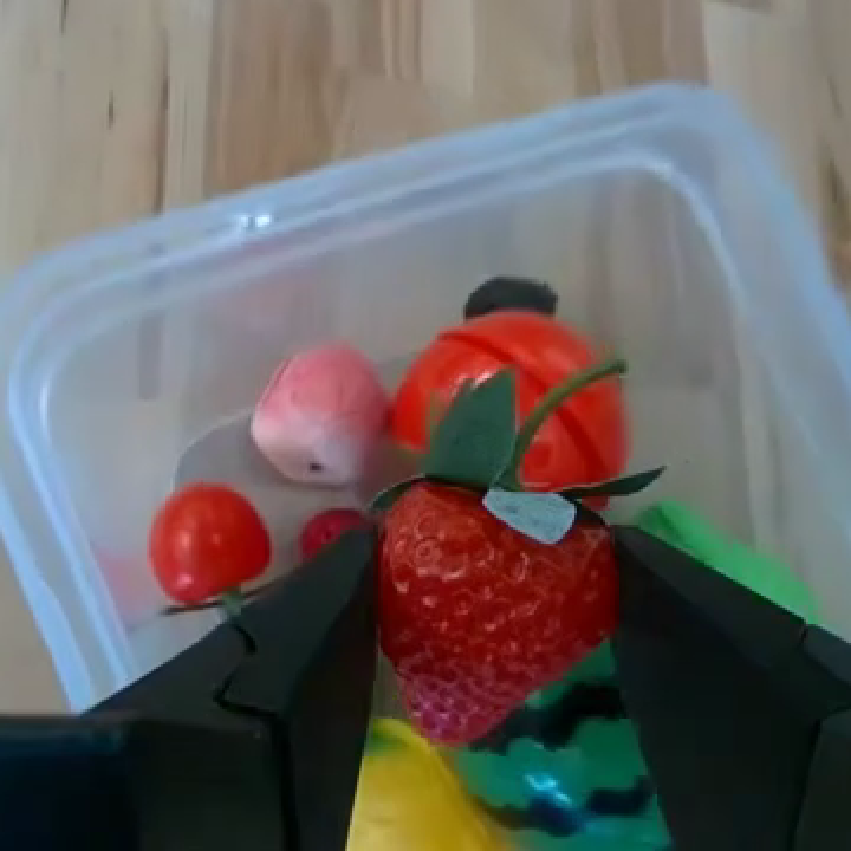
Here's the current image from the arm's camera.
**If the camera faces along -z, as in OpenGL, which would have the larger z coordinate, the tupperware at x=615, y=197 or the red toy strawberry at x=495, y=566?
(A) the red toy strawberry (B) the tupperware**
(A)

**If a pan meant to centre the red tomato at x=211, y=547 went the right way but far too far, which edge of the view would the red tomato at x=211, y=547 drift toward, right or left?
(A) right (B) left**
(A)

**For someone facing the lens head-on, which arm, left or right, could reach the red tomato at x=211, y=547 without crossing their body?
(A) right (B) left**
(A)

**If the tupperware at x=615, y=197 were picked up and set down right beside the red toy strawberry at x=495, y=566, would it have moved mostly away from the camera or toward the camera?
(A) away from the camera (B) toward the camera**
(B)

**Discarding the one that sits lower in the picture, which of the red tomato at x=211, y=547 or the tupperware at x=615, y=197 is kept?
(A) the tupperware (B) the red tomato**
(A)

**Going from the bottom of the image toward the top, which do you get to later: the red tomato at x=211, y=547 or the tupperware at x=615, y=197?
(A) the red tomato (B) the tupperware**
(B)

